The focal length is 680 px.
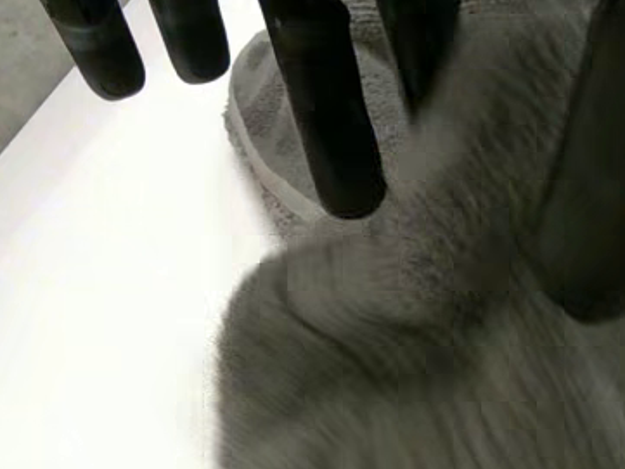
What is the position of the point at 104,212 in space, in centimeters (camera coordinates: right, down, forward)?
(-13.2, -1.4, 45.8)

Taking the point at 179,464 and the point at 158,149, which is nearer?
the point at 179,464

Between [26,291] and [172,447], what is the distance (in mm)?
213

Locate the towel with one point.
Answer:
[433,421]

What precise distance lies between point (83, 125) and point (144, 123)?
10.1 centimetres

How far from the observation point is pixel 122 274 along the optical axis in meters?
0.395

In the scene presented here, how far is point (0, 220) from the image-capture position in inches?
22.13

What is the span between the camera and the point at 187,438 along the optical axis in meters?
0.285

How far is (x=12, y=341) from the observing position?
425mm

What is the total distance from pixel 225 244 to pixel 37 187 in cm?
27.2

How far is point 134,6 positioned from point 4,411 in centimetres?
46.7

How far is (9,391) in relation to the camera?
1.285 ft

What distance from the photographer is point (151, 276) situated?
37.5cm

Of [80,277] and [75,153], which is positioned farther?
[75,153]

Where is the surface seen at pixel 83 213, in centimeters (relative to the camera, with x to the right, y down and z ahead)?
(-15.0, -1.3, 47.4)

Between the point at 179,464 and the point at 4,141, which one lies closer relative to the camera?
the point at 179,464

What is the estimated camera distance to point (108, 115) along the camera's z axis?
564 mm

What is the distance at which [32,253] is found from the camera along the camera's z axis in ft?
1.600
